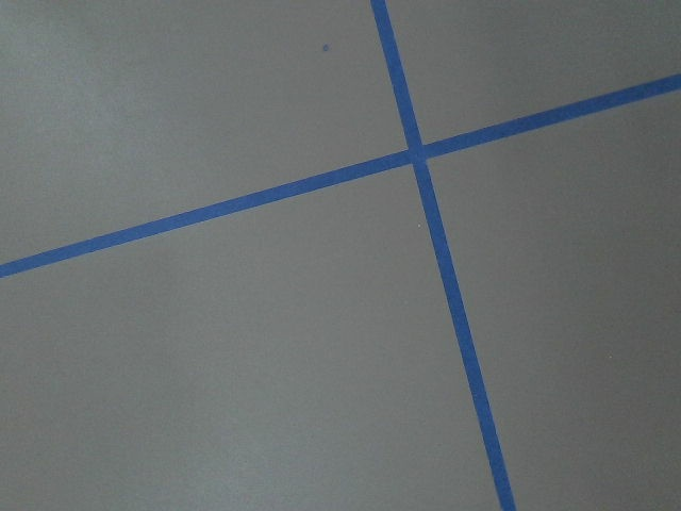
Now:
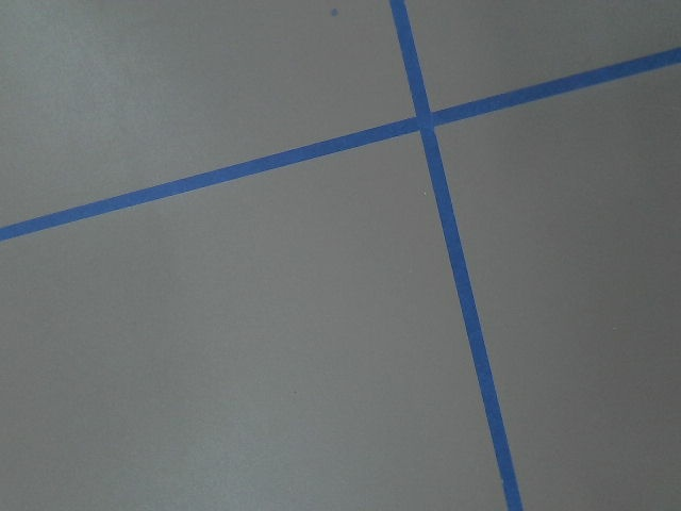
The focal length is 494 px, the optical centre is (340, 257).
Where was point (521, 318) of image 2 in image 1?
[517, 347]
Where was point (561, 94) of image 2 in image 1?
[551, 125]
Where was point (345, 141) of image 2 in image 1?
[339, 174]
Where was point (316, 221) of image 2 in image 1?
[312, 254]
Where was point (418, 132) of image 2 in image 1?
[410, 165]
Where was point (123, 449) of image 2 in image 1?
[127, 481]
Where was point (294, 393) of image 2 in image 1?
[293, 423]
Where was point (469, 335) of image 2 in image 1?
[466, 364]
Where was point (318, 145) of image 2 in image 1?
[312, 179]
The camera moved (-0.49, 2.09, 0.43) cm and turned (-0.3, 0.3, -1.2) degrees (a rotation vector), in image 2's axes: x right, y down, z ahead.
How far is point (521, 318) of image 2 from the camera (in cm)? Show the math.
Match in image 1: (517, 347)
Lens distortion: small
With the camera's turn undone = (517, 347) rotated by (0.3, -0.3, 1.2) degrees = (512, 348)
Parallax in y = 348 − 318 = 30 px
Pixels from centre = 348 − 257 = 91 px
Depth = (focal length × move down − pixels from centre × move ahead) ÷ parallax = (494 × 2.09 − 91 × 0.43) ÷ 30 = (1032.46 − 39.13) ÷ 30 = 993.33 ÷ 30 = 33.1 cm
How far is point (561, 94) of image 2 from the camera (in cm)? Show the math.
Match in image 1: (551, 125)
Lens distortion: small
With the camera's turn undone = (551, 125) rotated by (0.3, -0.3, 1.2) degrees = (551, 127)
Parallax in y = 127 − 94 = 33 px
Pixels from centre = 127 − 257 = -130 px
Depth = (focal length × move down − pixels from centre × move ahead) ÷ parallax = (494 × 2.09 − (-130) × 0.43) ÷ 33 = (1032.46 − (-55.9)) ÷ 33 = 1088.36 ÷ 33 = 33.0 cm
